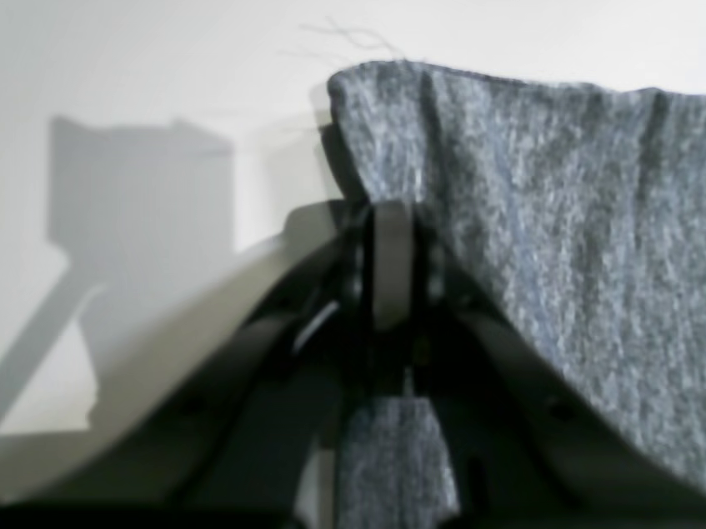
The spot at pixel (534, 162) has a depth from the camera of 12.6 centimeters.
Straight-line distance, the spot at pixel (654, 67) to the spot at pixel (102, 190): 16.5 centimeters.
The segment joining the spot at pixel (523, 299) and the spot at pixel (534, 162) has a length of 4.0 centimeters.
